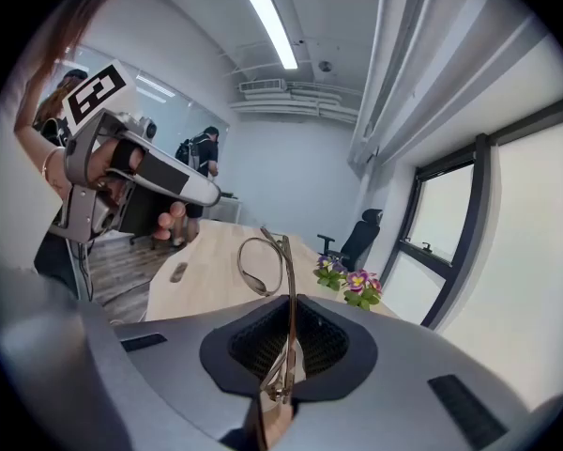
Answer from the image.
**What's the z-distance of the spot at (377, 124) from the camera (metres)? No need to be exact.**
~1.04 m

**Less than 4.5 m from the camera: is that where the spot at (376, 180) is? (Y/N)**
Y

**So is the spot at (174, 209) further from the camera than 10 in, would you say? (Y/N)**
N

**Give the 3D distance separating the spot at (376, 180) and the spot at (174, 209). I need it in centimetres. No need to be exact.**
~242 cm

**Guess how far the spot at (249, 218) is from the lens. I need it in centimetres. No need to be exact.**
~309 cm

